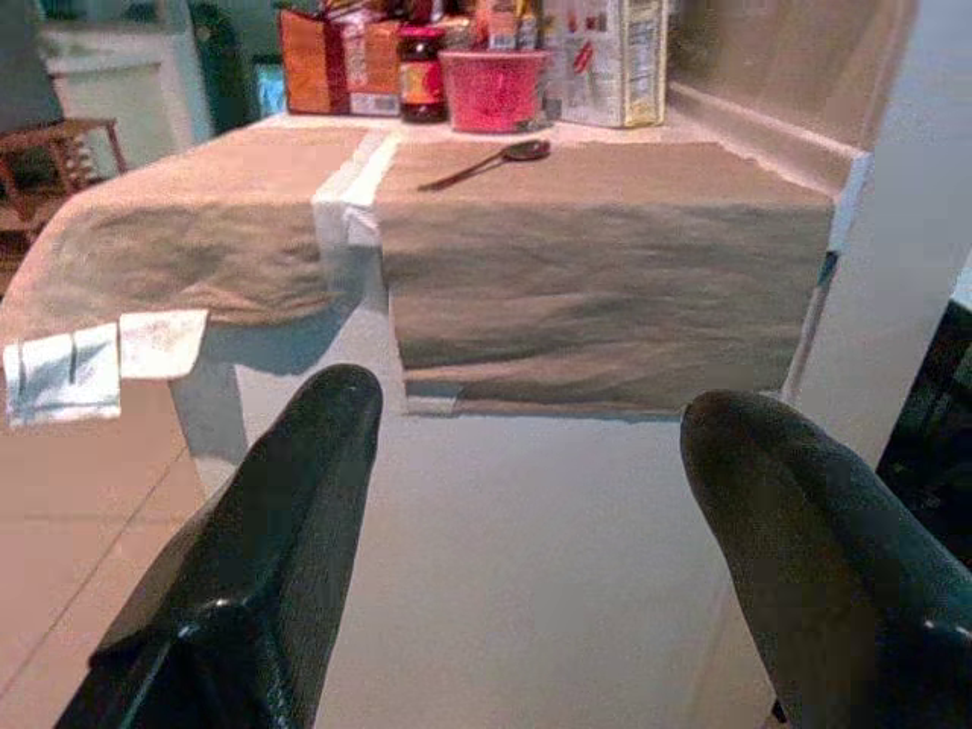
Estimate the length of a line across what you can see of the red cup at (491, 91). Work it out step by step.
True span ≈ 10.6 cm
Opposite edges: (445, 91), (539, 91)
Span in pixels = 539 - 445 = 94 px
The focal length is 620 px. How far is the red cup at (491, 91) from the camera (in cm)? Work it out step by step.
Depth = focal length · true span / span in pixels = 620 · 10.6 / 94 = 69.9 cm
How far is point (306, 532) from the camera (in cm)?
6.5
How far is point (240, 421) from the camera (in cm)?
56.3
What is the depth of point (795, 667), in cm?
7.3
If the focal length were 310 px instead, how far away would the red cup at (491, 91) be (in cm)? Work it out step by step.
Depth = focal length · true span / span in pixels = 310 · 10.6 / 94 = 35.0 cm
